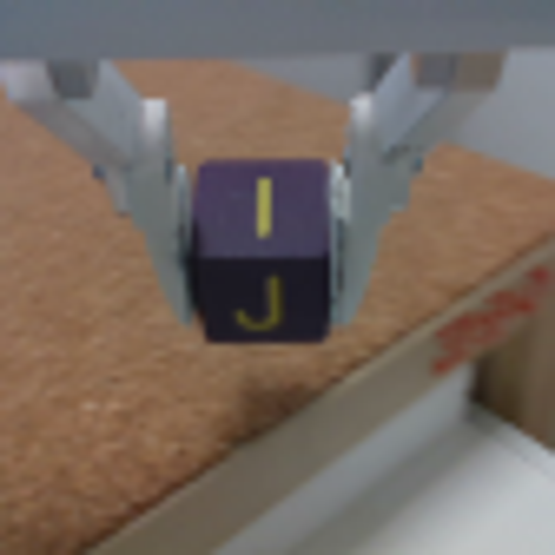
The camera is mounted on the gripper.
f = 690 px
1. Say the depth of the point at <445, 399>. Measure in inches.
13.5 inches.
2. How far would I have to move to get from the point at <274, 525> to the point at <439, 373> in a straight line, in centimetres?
9.3 centimetres.
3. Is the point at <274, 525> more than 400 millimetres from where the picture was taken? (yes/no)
No.
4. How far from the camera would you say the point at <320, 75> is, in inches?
37.9 inches.
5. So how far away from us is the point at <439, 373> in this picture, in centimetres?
29.1 centimetres.
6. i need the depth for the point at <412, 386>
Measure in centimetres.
28.0 centimetres.
